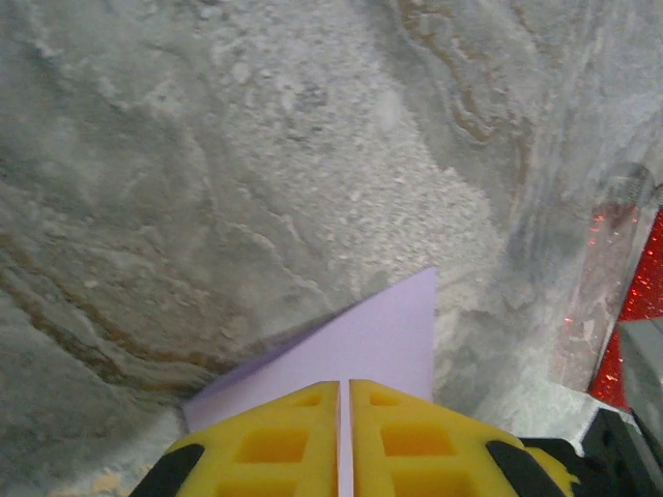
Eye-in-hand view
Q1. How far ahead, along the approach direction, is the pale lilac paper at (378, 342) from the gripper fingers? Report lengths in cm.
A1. 4.4

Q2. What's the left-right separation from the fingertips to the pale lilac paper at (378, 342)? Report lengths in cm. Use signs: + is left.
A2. -1.3

